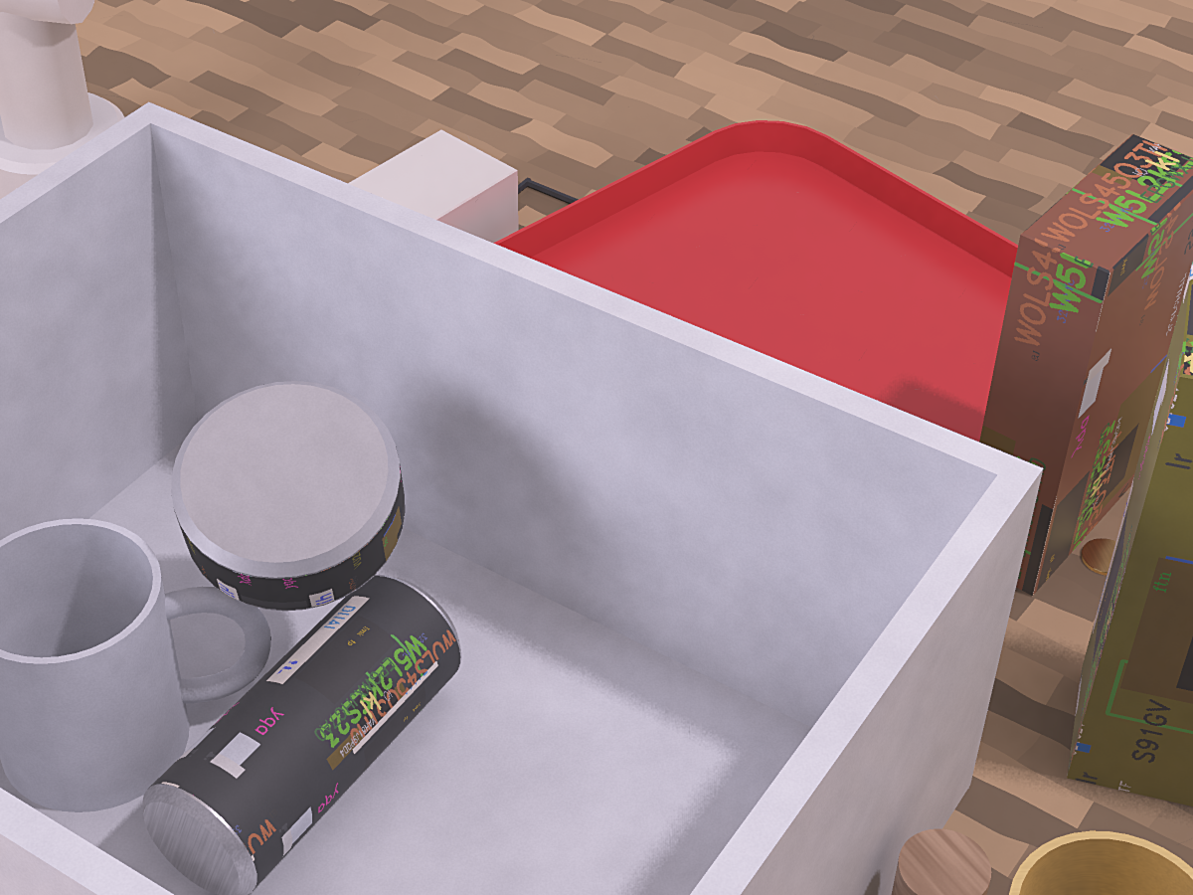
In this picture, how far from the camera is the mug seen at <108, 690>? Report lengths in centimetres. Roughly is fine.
72 cm
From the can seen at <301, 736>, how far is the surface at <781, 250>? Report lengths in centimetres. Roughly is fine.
42 cm
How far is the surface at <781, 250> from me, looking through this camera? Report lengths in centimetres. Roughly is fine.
103 cm
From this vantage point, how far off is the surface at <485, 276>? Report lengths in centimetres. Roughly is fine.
75 cm
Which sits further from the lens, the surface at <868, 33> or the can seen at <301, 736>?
the surface at <868, 33>
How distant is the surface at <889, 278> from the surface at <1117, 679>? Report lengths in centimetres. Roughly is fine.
33 cm
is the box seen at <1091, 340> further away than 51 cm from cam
yes
